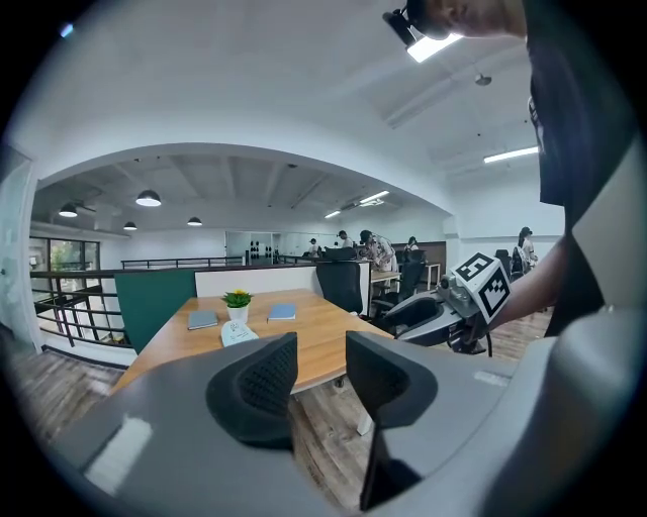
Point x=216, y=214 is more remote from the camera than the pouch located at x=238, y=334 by 13.3ft.
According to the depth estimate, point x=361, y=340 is 0.3ft from the camera.
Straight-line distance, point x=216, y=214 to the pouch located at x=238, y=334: 18.1ft.
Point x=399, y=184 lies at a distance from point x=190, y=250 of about 20.8ft.
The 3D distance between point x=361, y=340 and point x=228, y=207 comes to 19.7ft.
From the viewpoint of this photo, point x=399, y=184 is 7.3ft away.
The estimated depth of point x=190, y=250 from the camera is 14.4ft.
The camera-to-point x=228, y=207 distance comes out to 15.6ft.
